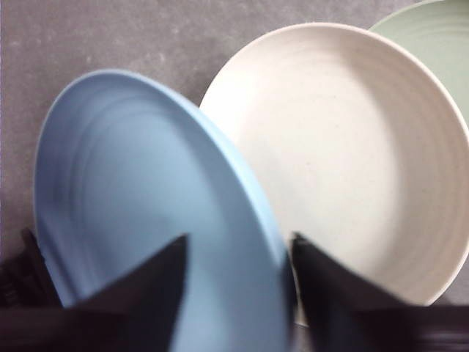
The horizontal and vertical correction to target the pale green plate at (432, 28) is 171 millimetres right and 91 millimetres up.
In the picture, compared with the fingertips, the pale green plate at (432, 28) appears higher.
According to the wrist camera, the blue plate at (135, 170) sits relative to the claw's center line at 12 millimetres up.
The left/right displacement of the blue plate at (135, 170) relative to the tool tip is 56 millimetres left.
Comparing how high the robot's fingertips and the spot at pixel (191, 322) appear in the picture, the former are higher.
